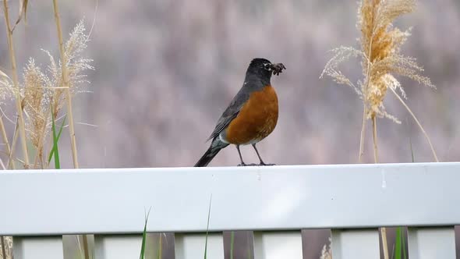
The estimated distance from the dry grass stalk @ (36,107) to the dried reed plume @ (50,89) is 0.04 m.
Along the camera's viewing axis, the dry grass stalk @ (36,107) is 1.80 m out.
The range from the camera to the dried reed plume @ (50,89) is 1.81 m.
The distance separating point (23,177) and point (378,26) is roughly 0.70 m.
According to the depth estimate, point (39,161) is 1.81 m from the camera.
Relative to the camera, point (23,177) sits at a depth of 1.54 m.
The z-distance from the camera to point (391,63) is 1.92 m.
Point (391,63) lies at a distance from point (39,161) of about 0.61 m.
